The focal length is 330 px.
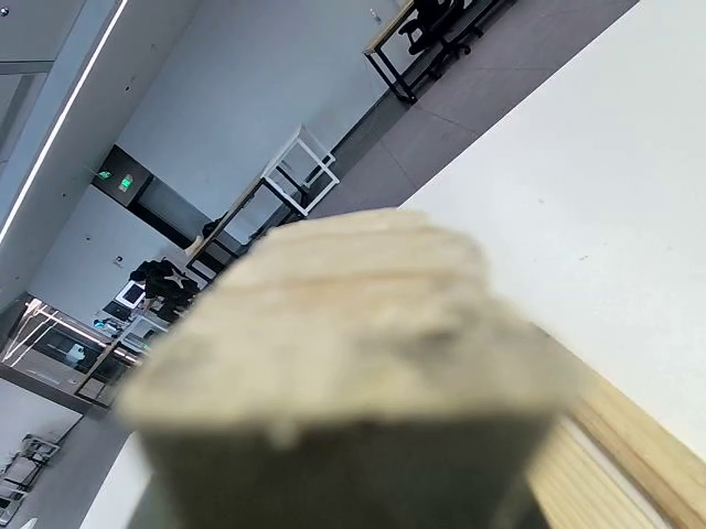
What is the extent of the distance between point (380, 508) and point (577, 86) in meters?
0.438

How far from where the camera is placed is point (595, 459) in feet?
0.530

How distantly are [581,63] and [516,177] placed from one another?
156 mm

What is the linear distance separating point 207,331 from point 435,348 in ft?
0.169

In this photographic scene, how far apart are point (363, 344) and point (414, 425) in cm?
2.0

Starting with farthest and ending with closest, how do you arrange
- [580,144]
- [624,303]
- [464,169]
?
[464,169], [580,144], [624,303]

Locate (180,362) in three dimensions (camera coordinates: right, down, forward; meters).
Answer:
(-0.031, 0.014, 0.062)

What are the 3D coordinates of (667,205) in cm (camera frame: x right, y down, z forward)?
(20.5, -5.3, 21.4)

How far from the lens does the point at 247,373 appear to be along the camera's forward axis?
0.200ft

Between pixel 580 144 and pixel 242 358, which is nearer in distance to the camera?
pixel 242 358

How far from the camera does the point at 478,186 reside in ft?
1.238

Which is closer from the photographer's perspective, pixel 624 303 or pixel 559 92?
pixel 624 303

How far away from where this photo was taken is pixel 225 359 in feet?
0.206

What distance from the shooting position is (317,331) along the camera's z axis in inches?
2.86

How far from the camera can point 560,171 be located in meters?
0.298

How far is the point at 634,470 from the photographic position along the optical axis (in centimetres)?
14.9

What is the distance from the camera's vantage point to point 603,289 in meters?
0.215

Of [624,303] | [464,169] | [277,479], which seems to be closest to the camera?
[277,479]

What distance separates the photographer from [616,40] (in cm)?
33.2

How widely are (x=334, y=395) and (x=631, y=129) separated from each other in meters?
0.337

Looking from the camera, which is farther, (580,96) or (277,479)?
(580,96)

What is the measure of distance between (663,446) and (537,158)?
27.4cm

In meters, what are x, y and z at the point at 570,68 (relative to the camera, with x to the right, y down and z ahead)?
(0.243, -0.242, 0.367)
